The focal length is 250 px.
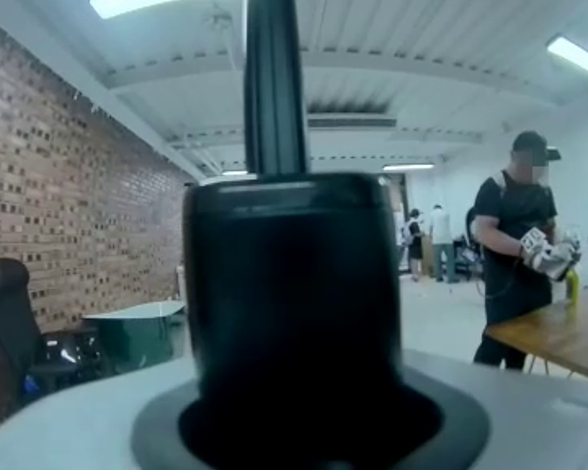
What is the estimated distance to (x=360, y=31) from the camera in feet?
5.208

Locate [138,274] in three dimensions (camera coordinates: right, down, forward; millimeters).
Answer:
(-1564, 416, 2225)

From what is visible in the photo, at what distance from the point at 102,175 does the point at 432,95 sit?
11.728 ft

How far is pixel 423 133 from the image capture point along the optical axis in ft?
11.273

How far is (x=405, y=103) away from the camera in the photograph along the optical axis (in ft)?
8.840

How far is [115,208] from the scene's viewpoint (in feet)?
6.244

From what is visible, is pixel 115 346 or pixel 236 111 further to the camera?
pixel 236 111

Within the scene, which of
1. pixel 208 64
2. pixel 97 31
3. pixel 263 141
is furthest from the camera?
pixel 208 64

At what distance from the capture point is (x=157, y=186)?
2.723 meters

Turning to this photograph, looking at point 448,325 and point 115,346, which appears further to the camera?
point 448,325

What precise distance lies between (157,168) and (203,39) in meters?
1.678

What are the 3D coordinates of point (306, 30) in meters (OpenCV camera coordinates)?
(0.096, -1.607, 1.571)

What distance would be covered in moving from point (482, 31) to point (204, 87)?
8.694ft

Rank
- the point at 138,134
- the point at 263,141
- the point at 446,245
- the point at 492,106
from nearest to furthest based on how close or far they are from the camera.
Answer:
1. the point at 263,141
2. the point at 138,134
3. the point at 492,106
4. the point at 446,245

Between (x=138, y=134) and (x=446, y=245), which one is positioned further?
(x=446, y=245)

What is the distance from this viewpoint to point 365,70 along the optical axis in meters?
1.846

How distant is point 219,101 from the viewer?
8.010 feet

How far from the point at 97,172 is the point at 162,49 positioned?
1151 millimetres

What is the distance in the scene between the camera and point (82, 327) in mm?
1151

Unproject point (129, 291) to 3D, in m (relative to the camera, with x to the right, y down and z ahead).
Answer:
(-1.554, 0.550, 2.067)

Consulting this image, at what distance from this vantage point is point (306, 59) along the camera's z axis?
179.9cm

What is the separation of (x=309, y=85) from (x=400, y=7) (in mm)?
1185

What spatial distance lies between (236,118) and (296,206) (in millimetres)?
3211
